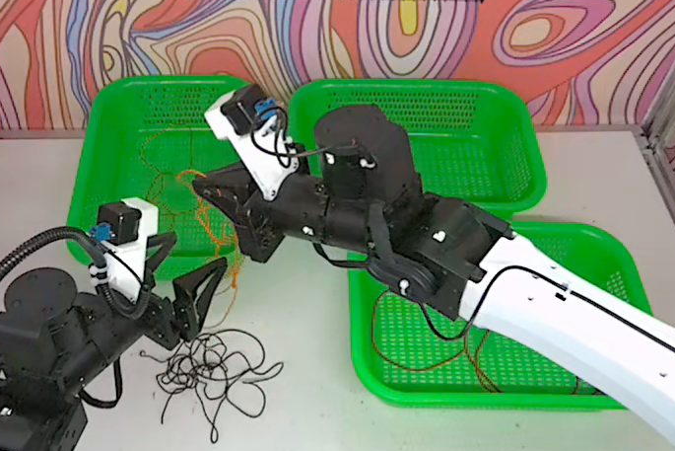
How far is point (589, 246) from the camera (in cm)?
97.4
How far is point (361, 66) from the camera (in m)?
1.19
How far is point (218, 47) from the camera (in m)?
1.16
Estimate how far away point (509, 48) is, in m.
1.17
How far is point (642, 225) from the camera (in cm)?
112.7
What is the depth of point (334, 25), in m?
1.14
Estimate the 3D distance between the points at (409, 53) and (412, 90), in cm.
5.9
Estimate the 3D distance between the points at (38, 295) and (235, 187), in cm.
18.6
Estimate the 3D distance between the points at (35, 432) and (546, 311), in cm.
39.3
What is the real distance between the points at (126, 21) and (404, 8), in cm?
43.2
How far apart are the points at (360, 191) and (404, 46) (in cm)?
67.4
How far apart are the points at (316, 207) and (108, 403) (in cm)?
26.4
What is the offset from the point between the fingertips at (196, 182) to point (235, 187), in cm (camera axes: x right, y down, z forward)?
4.1, 0.7, -6.1
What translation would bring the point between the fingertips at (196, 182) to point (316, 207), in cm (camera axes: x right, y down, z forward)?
11.2, 2.4, -9.5
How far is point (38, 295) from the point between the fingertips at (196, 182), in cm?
18.9
